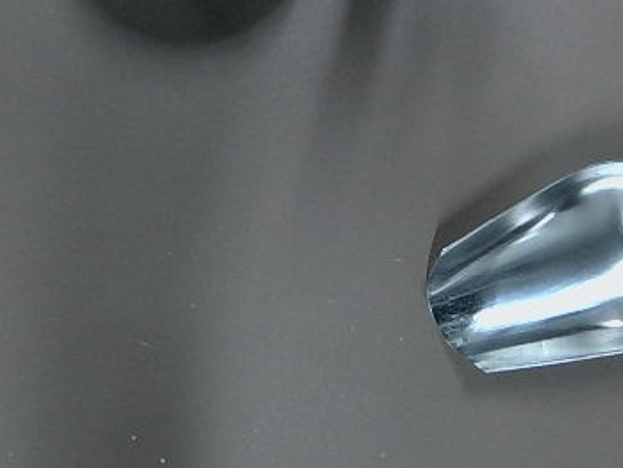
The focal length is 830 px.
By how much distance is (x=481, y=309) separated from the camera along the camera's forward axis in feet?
1.46

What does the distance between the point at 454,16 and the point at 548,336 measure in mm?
184

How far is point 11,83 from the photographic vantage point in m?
0.45

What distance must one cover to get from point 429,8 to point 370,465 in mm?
255

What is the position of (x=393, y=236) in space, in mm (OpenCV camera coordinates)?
(45, 1, 456)

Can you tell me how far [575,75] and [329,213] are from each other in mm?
161

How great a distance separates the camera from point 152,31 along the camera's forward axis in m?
0.45

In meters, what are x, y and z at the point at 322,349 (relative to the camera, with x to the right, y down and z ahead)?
(0.006, 0.063, 0.453)

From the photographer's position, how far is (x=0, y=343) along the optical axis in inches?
17.44

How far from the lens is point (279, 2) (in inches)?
17.88

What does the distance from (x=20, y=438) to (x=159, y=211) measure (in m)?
0.14

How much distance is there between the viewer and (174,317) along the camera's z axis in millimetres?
449

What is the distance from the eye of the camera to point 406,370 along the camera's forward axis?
1.495ft

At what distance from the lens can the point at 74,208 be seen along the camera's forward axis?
1.463ft

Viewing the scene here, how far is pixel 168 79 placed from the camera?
45.0 cm

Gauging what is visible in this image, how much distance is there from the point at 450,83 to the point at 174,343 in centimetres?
21.0

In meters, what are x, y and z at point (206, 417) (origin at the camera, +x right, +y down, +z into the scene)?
(-0.056, 0.098, 0.449)

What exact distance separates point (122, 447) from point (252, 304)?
4.01 inches
